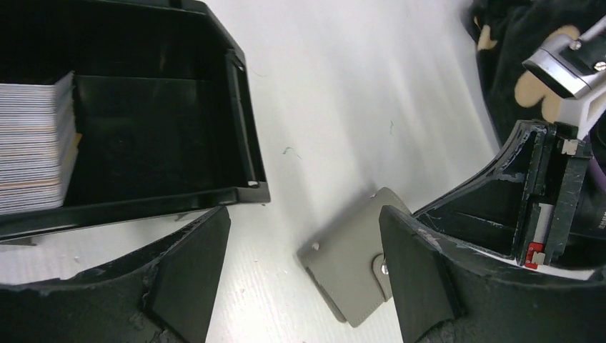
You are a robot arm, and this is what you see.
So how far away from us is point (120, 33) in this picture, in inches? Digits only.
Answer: 7.0
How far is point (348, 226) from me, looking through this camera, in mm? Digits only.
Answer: 267
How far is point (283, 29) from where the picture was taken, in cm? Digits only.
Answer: 30.0
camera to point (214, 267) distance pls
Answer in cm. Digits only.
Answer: 12.2
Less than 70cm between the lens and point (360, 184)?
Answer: yes
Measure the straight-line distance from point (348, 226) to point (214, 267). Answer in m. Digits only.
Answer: 0.162
